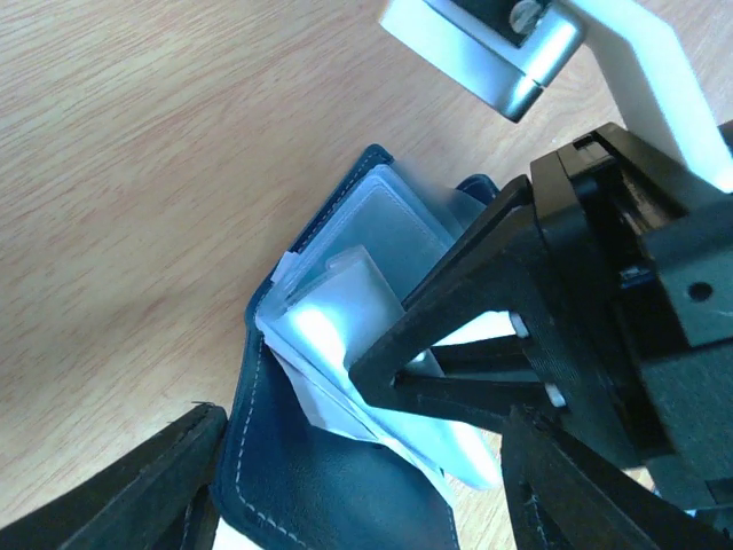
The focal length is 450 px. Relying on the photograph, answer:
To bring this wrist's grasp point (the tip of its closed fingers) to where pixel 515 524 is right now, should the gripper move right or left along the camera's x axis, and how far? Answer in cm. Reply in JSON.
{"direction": "right", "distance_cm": 3.0}

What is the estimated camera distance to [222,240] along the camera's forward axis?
0.15m

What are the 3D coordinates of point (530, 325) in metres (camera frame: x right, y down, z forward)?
(0.036, 0.012, 0.096)

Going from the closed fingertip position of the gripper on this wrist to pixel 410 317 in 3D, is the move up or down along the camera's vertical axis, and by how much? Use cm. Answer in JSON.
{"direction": "up", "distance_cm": 2.2}

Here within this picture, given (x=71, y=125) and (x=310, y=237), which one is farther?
(x=310, y=237)

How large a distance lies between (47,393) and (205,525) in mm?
70

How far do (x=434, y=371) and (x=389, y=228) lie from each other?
0.181 feet

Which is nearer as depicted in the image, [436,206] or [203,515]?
[203,515]

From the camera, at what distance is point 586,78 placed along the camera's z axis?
245mm

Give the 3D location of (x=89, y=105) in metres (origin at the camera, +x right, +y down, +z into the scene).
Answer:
(-0.080, -0.048, 0.130)

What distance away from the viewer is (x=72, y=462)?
0.12 metres

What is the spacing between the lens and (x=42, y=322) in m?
0.12

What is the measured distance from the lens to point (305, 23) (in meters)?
0.16

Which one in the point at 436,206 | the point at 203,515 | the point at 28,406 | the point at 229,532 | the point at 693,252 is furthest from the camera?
the point at 436,206

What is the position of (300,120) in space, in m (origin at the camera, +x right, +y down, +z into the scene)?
(-0.023, -0.055, 0.162)

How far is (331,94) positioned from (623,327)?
13.0 centimetres

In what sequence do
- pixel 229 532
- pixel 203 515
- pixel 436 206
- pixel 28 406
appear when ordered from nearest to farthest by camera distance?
pixel 203 515 < pixel 28 406 < pixel 229 532 < pixel 436 206

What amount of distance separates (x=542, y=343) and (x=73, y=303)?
0.409 ft

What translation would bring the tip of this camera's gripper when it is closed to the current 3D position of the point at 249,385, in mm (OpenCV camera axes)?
(-30, -5, 20)

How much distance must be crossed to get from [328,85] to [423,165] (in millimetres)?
50

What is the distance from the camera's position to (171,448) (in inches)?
2.84

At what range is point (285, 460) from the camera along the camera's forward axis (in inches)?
4.36

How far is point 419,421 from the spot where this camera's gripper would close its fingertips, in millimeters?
54

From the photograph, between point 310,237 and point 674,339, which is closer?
point 674,339

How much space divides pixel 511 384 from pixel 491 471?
44 millimetres

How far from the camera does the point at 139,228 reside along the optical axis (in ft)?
0.44

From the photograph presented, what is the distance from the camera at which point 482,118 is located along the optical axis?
206 millimetres
